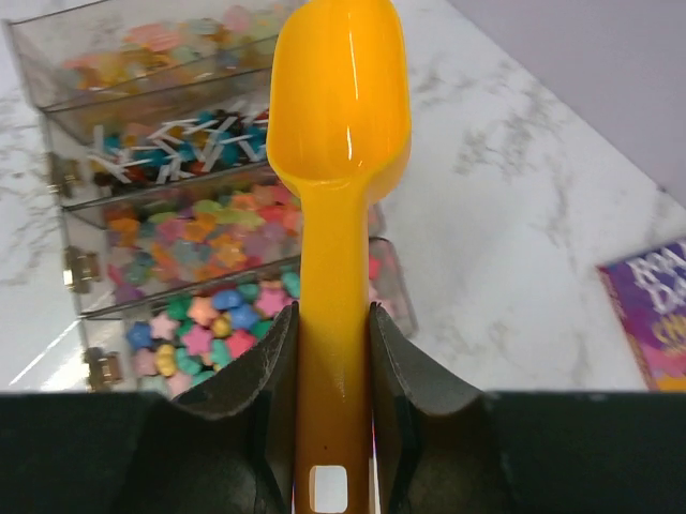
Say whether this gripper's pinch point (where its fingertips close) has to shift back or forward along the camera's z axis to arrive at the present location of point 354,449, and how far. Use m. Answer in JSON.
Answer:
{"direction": "back", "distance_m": 0.035}

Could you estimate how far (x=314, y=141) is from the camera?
18.5 cm

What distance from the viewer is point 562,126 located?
1.370 ft

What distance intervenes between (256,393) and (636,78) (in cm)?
42.5

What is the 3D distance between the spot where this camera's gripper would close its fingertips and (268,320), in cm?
19.8

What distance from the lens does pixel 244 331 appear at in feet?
1.073

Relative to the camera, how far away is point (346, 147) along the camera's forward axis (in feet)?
0.614

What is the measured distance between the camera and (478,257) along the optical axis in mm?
387

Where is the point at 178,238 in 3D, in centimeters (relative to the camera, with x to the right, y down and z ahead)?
(-13.6, -1.7, 35.1)

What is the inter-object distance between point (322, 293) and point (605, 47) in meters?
0.372

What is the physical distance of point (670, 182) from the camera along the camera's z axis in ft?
1.327

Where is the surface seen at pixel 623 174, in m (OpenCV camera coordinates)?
(0.282, -0.084, 0.414)

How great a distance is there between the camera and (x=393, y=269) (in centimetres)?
37.5

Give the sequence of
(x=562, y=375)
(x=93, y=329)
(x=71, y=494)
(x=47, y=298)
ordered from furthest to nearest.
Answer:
1. (x=562, y=375)
2. (x=47, y=298)
3. (x=93, y=329)
4. (x=71, y=494)

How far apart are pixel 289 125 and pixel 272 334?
105 millimetres

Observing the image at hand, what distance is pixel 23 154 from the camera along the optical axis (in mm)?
368

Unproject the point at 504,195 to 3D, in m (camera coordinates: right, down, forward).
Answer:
(0.156, -0.060, 0.399)

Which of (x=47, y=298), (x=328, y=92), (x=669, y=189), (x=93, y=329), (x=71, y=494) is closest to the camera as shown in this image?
(x=71, y=494)

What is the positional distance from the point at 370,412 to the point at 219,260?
0.825ft

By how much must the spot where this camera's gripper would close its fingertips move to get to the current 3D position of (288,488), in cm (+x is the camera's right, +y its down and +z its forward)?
(-1.0, 3.4, -5.1)

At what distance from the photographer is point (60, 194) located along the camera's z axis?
12.44 inches

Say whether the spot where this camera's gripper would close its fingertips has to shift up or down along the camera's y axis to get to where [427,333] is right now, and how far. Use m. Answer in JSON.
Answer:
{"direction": "down", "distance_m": 0.046}

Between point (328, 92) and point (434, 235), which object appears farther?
point (434, 235)

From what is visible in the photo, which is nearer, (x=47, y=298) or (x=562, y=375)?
(x=47, y=298)

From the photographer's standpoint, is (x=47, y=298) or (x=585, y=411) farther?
(x=47, y=298)

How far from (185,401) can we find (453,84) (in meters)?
0.421

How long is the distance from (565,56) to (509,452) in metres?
0.450
